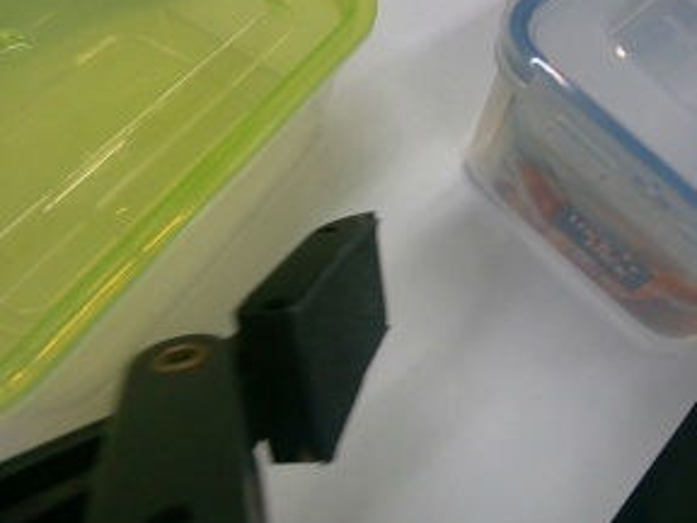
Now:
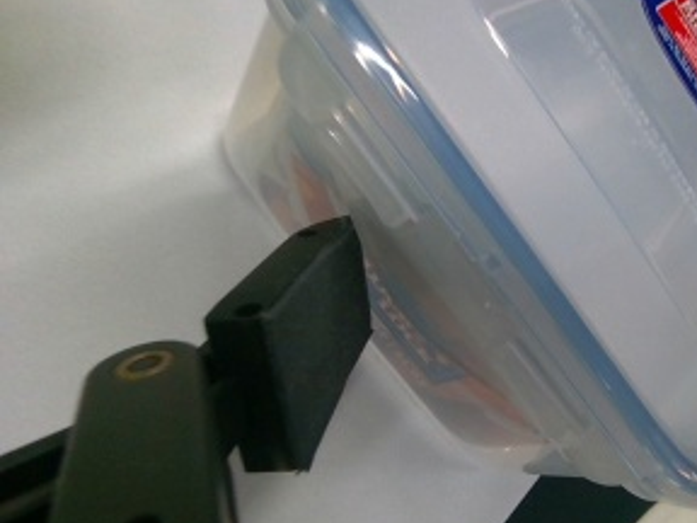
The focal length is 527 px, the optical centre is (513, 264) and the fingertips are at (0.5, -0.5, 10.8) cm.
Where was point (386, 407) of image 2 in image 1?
[597, 322]
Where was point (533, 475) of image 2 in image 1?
out of view
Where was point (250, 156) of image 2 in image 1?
[486, 170]
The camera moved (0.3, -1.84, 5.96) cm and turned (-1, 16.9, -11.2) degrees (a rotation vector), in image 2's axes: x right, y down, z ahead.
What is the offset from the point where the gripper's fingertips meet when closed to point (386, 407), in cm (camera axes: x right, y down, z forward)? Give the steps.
In image 1: (597, 322)
Lens distortion: small
Without the rotation = (597, 322) rotated by (1, -16.9, 11.2) degrees = (429, 313)
Parallax in y = 313 - 407 = -94 px
Pixels from centre = 313 - 264 = 49 px
Depth = (focal length * move down - pixels from centre * move ahead) / parallax = (527 * (-1.84) - 49 * 5.96) / (-94) = (-969.68 - 292.04) / (-94) = -1261.72 / (-94) = 13.4 cm
Right of the camera = (x - centre x) * depth / focal length = (386 - 513) * 13.4 / 527 = -3.2 cm
Down from the camera = (y - centre y) * depth / focal length = (407 - 264) * 13.4 / 527 = 3.6 cm
Offset = (right, down, depth) - fingertips = (-3.2, 3.6, 13.4) - (0.5, -0.5, 10.8) = (-3.7, 4.1, 2.6) cm
Is that point where the fingertips would close? no
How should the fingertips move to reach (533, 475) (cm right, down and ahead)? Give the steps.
In image 1: out of view, so can't triangulate
Depth ~ 15.1 cm
Right of the camera = (x - centre x) * depth / focal length = (533 - 513) * 15.1 / 527 = 0.6 cm
Down from the camera = (y - centre y) * depth / focal length = (475 - 264) * 15.1 / 527 = 6.0 cm
Offset = (right, down, depth) - fingertips = (0.6, 6.0, 15.1) - (0.5, -0.5, 10.8) = (0.1, 6.5, 4.3) cm
Is that point where the fingertips would close? no
